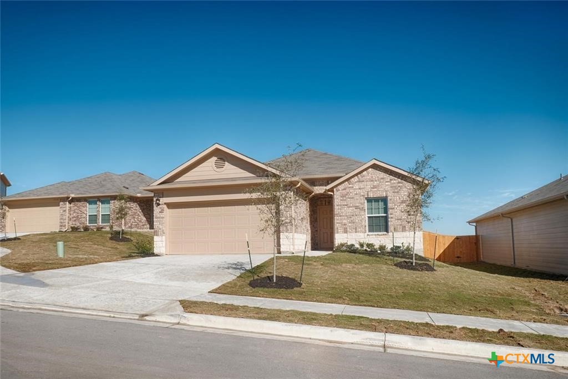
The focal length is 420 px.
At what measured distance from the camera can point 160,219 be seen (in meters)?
20.3

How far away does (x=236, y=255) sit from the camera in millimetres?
18844

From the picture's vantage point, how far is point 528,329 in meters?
8.88

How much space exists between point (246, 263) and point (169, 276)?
10.8 ft

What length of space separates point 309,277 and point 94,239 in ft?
55.5

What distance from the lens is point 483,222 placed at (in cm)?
3042

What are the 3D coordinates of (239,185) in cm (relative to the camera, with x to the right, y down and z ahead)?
(-204, -17, 1928)

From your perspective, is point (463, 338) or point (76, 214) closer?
point (463, 338)

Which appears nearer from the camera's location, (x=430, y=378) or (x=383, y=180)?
(x=430, y=378)

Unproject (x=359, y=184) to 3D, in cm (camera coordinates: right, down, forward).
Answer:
(398, -28, 2194)

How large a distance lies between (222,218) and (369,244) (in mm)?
7429

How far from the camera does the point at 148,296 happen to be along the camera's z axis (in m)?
10.9

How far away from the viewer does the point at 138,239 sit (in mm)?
27047

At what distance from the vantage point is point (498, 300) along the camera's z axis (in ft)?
39.1

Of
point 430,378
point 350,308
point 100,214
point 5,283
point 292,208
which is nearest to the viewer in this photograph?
point 430,378

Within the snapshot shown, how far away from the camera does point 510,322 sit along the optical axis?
9523 mm

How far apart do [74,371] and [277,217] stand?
8132 mm

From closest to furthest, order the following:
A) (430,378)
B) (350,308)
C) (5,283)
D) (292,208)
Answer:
(430,378) → (350,308) → (5,283) → (292,208)

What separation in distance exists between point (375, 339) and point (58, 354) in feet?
17.5

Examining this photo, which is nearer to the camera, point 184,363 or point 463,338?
point 184,363

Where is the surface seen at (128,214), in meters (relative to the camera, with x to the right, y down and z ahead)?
(-10.91, 1.77, 29.25)

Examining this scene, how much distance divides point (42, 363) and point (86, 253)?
17.0 meters

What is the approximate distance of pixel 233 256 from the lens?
18.4 meters
